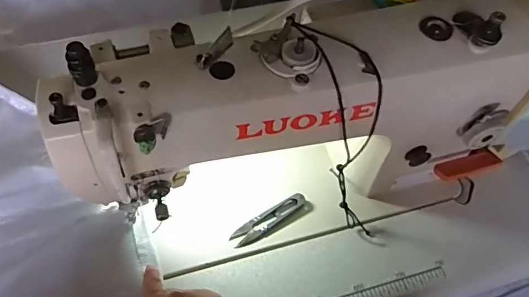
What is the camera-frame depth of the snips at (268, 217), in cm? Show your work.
Opposite edges: (229, 240), (302, 194)
Real span parallel to the image plane ≈ 10.3 cm
Apparent span = √((302 - 229)² + (240 - 194)²) = 86 px
Focal length ≈ 440 px
Depth = focal length · real span / apparent span = 440 · 10.3 / 86 = 52.7 cm
